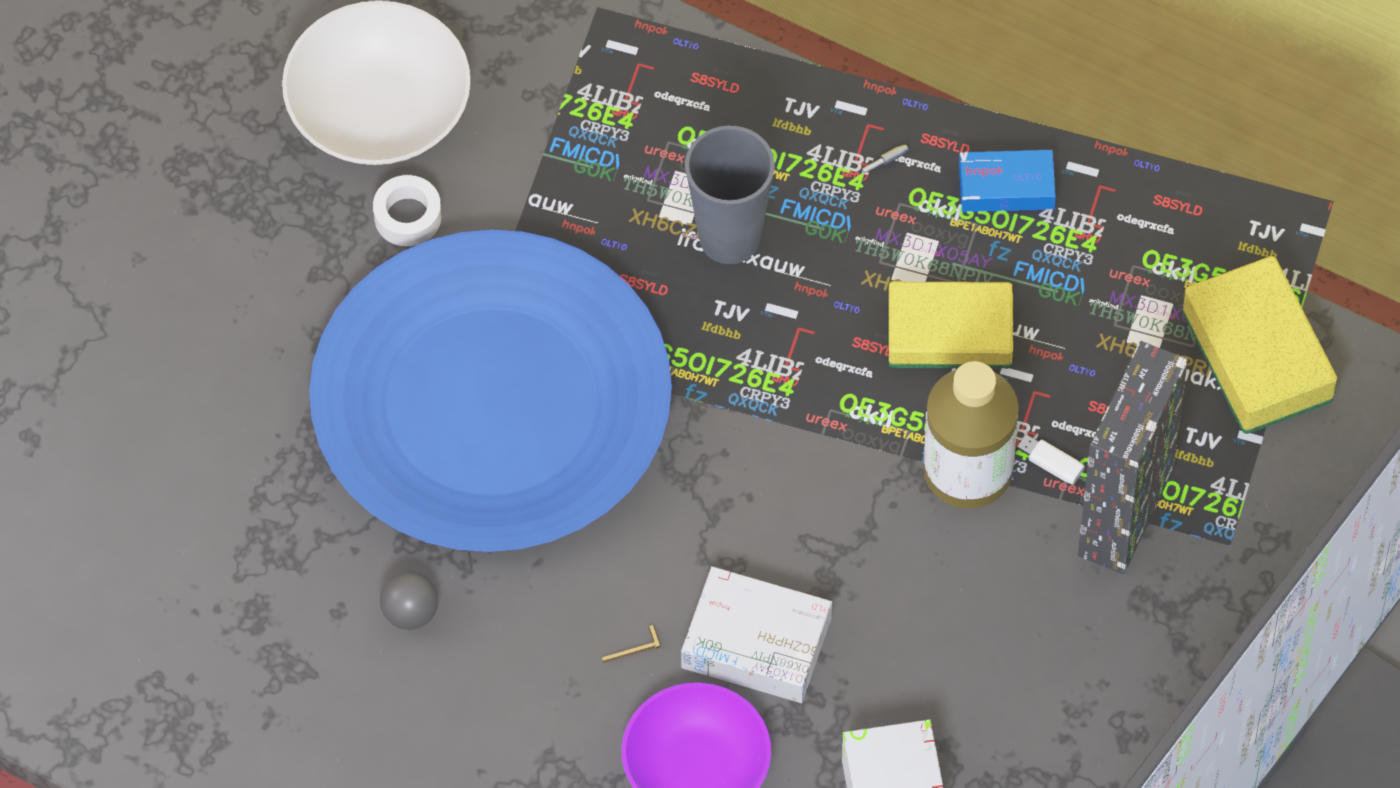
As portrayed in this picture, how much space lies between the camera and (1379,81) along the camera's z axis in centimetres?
514.2

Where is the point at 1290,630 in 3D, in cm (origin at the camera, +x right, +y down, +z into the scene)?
(39.6, 15.8, 422.4)

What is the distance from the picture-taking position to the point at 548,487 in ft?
15.235

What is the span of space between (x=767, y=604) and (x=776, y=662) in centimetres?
4.7

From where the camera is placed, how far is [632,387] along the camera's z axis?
4.673 meters

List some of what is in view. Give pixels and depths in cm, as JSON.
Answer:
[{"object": "sponge", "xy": [950, 324], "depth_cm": 467.9}, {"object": "box", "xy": [1007, 180], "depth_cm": 474.2}]

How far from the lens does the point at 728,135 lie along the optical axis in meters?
4.667

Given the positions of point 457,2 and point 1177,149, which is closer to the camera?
point 457,2

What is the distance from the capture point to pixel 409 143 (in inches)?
187.99

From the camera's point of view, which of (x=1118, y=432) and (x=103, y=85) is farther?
(x=103, y=85)

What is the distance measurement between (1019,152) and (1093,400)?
20.7 cm

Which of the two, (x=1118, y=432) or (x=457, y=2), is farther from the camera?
(x=457, y=2)

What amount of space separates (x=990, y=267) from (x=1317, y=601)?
1.881 feet

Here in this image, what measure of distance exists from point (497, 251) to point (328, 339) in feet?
0.478

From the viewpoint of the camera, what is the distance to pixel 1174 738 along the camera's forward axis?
409.6 centimetres

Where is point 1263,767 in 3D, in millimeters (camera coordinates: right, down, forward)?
(395, 262, 4420)

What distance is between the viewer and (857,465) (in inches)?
183.37

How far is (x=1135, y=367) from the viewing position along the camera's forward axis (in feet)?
14.724
